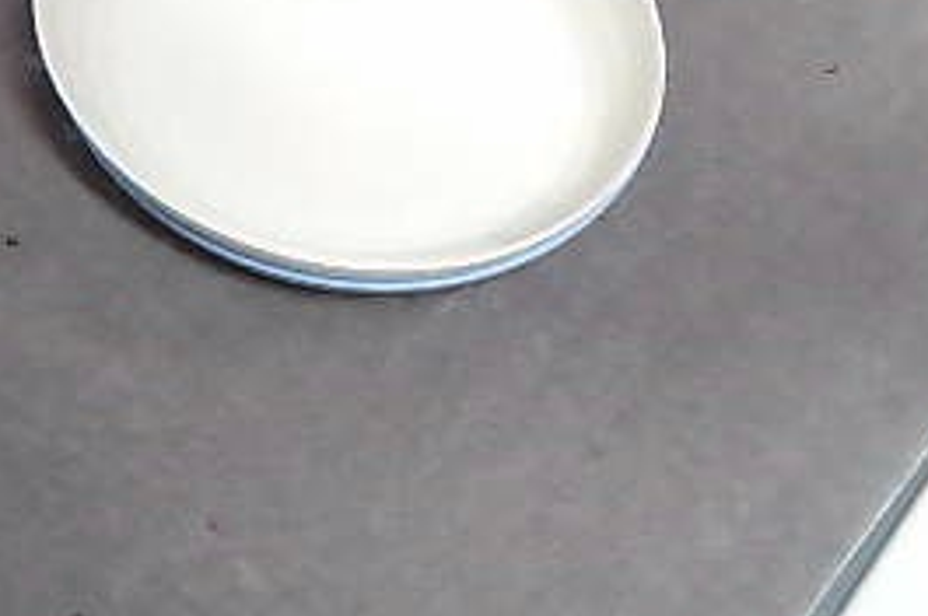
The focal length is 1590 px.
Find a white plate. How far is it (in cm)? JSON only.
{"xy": [365, 89], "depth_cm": 52.4}
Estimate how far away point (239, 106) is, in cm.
51.1
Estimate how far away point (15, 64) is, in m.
0.51
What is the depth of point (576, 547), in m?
0.46
